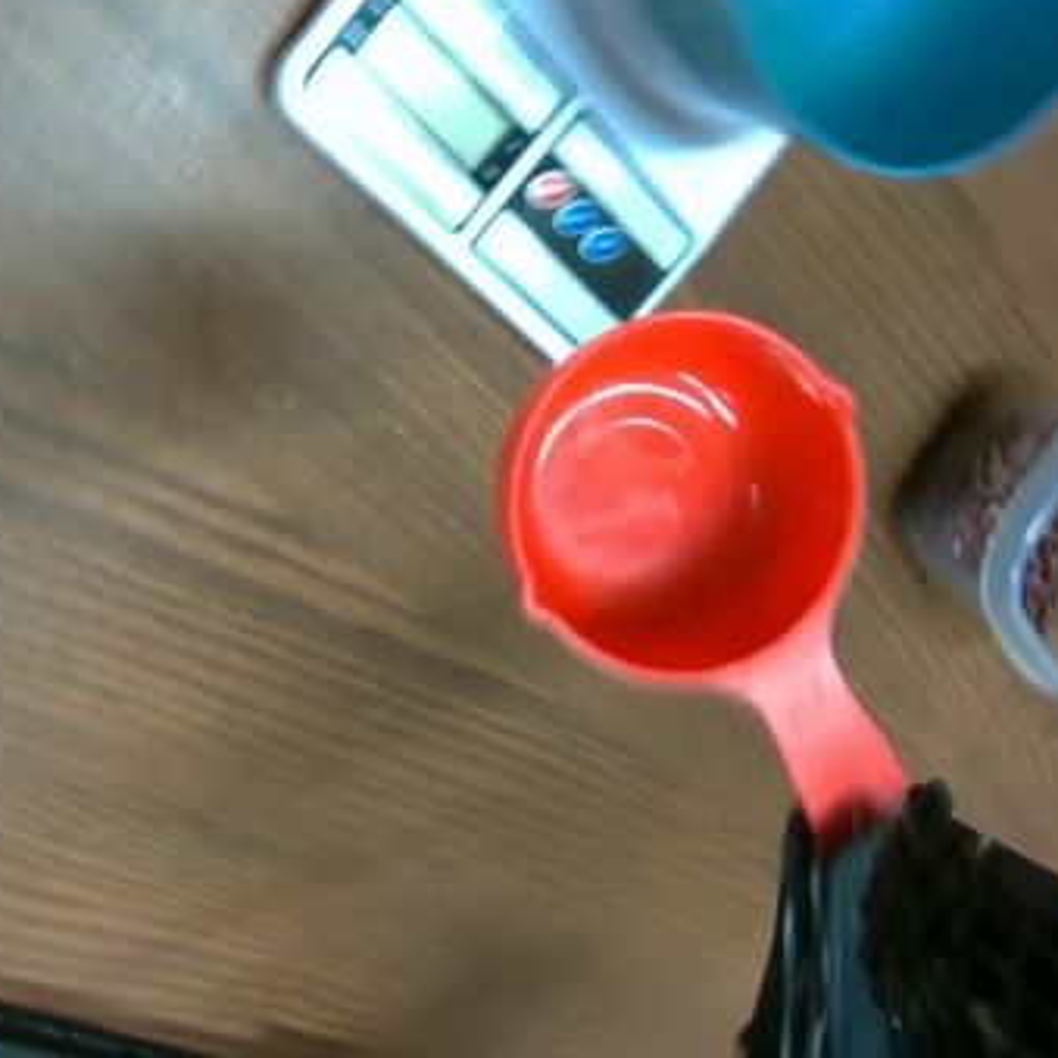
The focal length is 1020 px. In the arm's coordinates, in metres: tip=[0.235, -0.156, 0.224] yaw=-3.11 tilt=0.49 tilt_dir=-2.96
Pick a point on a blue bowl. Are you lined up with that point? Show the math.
Blue bowl: pixel (906, 45)
Going straight down, the gripper lands at: (22, 338)
Error right in the picture ~ 0.266 m
Error up in the picture ~ 0.083 m
Picture right, in the arm's axes = (cos(yaw), sin(yaw)) = (cos(-3.11), sin(-3.11)) = (-1.000, -0.032)
Picture up, in the arm's axes = (-sin(yaw), cos(yaw)) = (0.032, -1.000)
Move = error right * picture right + error up * picture up = 0.266 * (-1.000, -0.032) + 0.083 * (0.032, -1.000) = (-0.263, -0.092) m
New position = tip + move = (0.235, -0.156) + (-0.263, -0.092) = (-0.028, -0.248) m
Length of the move = sqrt((-0.263)**2 + (-0.092)**2) = 0.279 m
Lined up (within 0.02 m)? 0.279 >= 0.02, so no
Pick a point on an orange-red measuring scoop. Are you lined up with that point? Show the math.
Orange-red measuring scoop: pixel (685, 479)
Going straight down, the gripper lands at: (22, 338)
Error right in the picture ~ 0.095 m
Error up in the picture ~ -0.001 m
Picture right, in the arm's axes = (cos(yaw), sin(yaw)) = (cos(-3.11), sin(-3.11)) = (-1.000, -0.032)
Picture up, in the arm's axes = (-sin(yaw), cos(yaw)) = (0.032, -1.000)
Move = error right * picture right + error up * picture up = 0.095 * (-1.000, -0.032) + (-0.001) * (0.032, -1.000) = (-0.095, -0.002) m
New position = tip + move = (0.235, -0.156) + (-0.095, -0.002) = (0.140, -0.158) m
Length of the move = sqrt((-0.095)**2 + (-0.002)**2) = 0.095 m
Lined up (within 0.02 m)? 0.095 >= 0.02, so no
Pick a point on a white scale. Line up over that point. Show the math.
White scale: pixel (488, 92)
Going straight down, the gripper lands at: (22, 338)
Error right in the picture ~ 0.136 m
Error up in the picture ~ 0.067 m
Picture right, in the arm's axes = (cos(yaw), sin(yaw)) = (cos(-3.11), sin(-3.11)) = (-1.000, -0.032)
Picture up, in the arm's axes = (-sin(yaw), cos(yaw)) = (0.032, -1.000)
Move = error right * picture right + error up * picture up = 0.136 * (-1.000, -0.032) + 0.067 * (0.032, -1.000) = (-0.134, -0.071) m
New position = tip + move = (0.235, -0.156) + (-0.134, -0.071) = (0.101, -0.227) m
Length of the move = sqrt((-0.134)**2 + (-0.071)**2) = 0.152 m
Already lined up (within 0.02 m)? 0.152 >= 0.02, so no
